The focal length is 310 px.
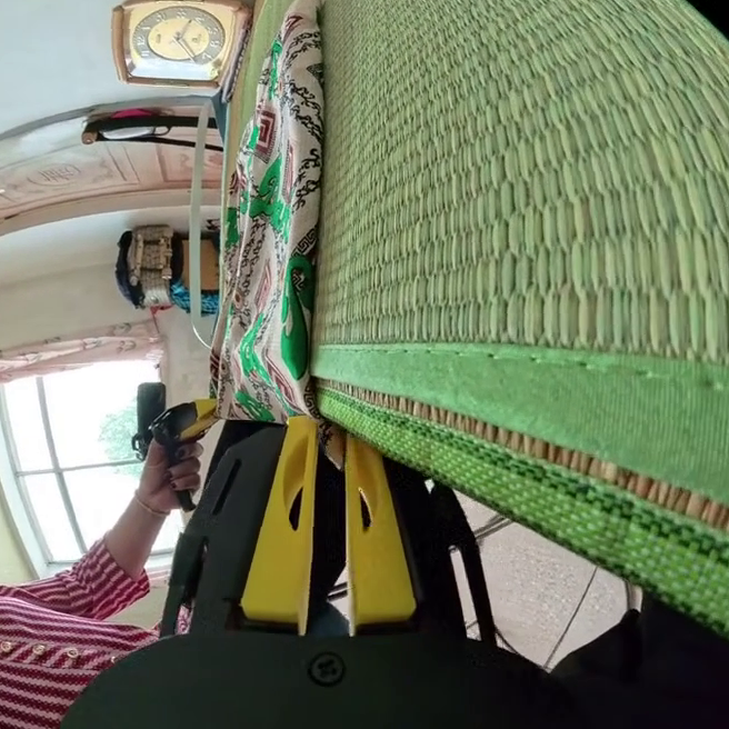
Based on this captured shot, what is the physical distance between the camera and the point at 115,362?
74.67 inches

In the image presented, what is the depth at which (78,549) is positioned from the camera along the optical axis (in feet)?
5.959

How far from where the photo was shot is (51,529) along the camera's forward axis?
170.2 cm

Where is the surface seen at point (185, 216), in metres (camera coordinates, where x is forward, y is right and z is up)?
(1.570, -1.004, 0.930)

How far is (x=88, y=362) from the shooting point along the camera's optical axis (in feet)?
5.861

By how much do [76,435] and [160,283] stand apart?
1.653 m

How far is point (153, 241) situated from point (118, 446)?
1.729 metres

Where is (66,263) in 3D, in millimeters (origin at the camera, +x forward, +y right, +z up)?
(1619, -2154, 915)

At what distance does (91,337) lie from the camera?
1823 millimetres

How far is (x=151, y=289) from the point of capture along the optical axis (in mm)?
1577

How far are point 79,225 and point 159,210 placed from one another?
20.20 inches

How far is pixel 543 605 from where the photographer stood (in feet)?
1.602

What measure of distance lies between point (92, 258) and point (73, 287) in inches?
11.92

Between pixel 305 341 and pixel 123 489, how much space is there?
9.909ft

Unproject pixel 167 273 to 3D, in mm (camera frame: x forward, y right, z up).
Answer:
(1597, -1131, 592)

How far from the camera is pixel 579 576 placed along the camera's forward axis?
0.432m

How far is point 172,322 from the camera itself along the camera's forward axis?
2128 mm
